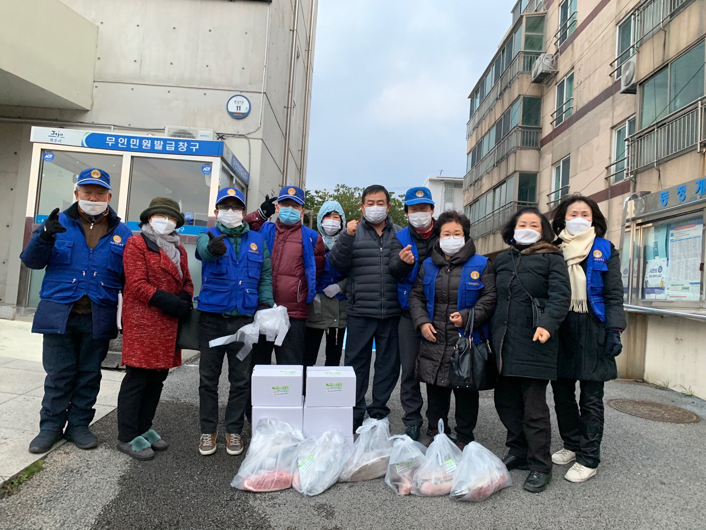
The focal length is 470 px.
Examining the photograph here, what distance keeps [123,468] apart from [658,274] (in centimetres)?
760

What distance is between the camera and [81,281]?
10.8ft

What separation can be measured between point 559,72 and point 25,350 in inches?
623

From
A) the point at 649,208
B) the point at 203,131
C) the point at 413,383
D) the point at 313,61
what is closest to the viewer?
the point at 413,383

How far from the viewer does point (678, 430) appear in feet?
15.2

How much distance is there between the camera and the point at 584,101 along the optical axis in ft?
42.0

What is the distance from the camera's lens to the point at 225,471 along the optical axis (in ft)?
10.3

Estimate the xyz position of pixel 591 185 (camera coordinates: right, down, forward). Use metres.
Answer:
(6.04, -2.01, 11.88)

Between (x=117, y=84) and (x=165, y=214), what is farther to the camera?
(x=117, y=84)

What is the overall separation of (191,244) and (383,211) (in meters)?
4.39

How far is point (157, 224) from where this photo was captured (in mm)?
3396

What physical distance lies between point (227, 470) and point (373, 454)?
990 mm

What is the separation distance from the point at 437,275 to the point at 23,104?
9379 mm

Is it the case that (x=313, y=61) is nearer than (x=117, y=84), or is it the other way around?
(x=117, y=84)

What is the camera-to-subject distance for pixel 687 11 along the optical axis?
7520mm

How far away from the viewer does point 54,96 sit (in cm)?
845

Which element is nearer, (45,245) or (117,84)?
(45,245)

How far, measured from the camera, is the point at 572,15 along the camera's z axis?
14086 mm

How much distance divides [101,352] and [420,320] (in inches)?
93.1

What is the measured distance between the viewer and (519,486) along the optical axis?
3057 millimetres

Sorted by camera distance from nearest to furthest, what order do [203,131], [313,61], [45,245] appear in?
[45,245] → [203,131] → [313,61]

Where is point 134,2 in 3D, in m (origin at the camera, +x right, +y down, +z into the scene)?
(-4.32, -5.20, 9.28)

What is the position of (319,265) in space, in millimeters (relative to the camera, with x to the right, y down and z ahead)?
(-291, 4, 4133)
